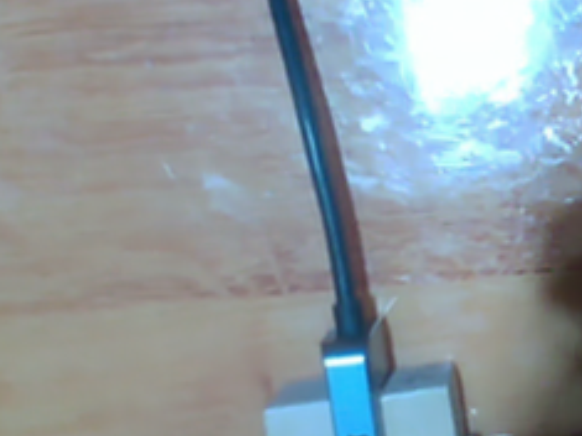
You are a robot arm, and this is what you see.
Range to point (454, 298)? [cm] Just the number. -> 24.6
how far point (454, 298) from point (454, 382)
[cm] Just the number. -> 2.1
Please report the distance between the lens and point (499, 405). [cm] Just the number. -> 24.6
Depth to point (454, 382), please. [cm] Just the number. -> 23.3
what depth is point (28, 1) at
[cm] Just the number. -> 25.8
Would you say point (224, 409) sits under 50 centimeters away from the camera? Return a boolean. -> True
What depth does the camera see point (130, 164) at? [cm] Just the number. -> 25.7
